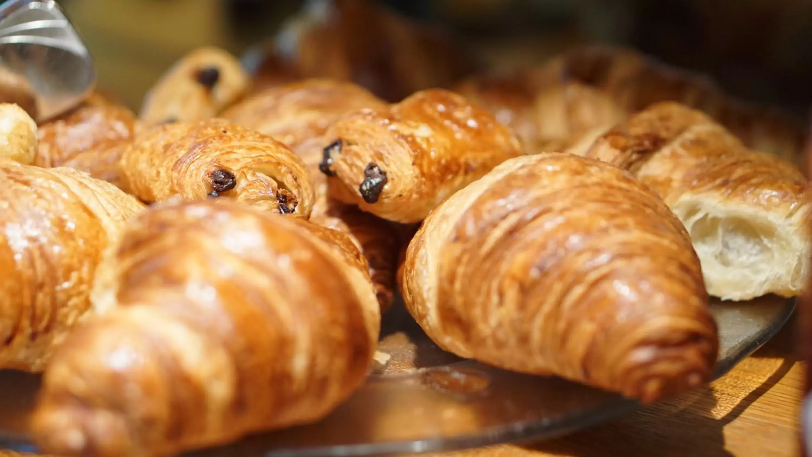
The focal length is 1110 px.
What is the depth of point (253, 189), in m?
0.31
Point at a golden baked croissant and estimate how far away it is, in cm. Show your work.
Location: (615, 98)
Edges: (462, 84), (801, 125)
Span in the image = √((801 - 462)² + (125 - 84)²) = 341 px
Actual span ≈ 14.0 cm
Distance from the camera = focal length · actual span / span in the image = 1110 · 14.0 / 341 = 45.6 cm
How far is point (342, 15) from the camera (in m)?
0.49
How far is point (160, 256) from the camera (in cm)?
27.2
